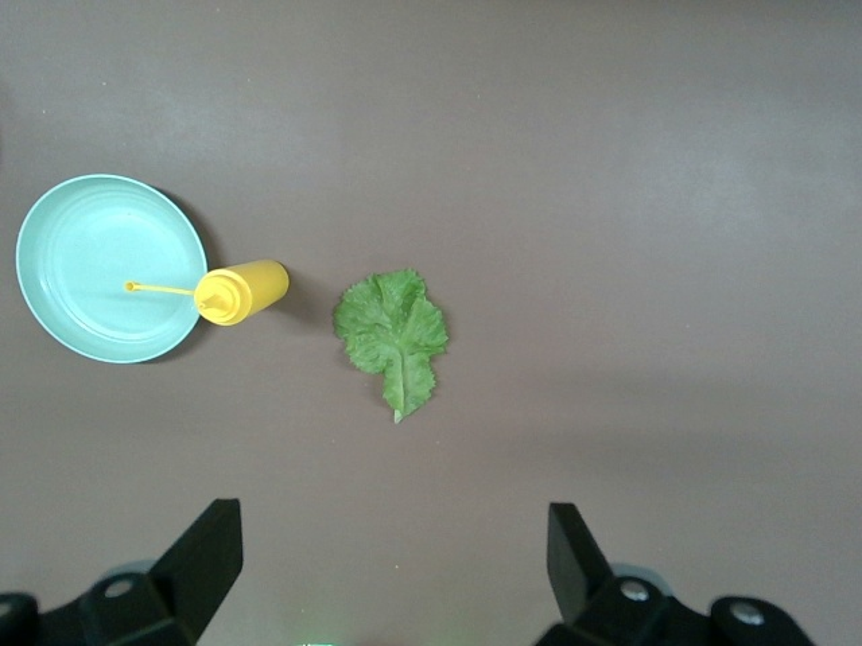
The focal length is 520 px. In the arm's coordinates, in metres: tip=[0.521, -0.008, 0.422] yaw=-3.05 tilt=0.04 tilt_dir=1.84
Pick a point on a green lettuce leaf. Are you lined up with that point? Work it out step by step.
Green lettuce leaf: at (391, 329)
Spot straight below the gripper: (418, 322)
Offset right in the image ≈ -0.030 m
Offset up in the image ≈ -0.007 m
Image right, in the arm's axes = (cos(yaw), sin(yaw)) = (cos(-3.05), sin(-3.05)) = (-0.996, -0.091)
Image up, in the arm's axes = (-sin(yaw), cos(yaw)) = (0.091, -0.996)
Move = offset right * image right + offset up * image up = -0.030 * (-0.996, -0.091) + (-0.007) * (0.091, -0.996) = (0.029, 0.010) m
Goal = tip + move = (0.521, -0.008) + (0.029, 0.010) = (0.550, 0.002) m
Length of the move = sqrt(0.029^2 + 0.010^2) = 0.031 m
Lined up (within 0.02 m)? 0.031 >= 0.02, so no
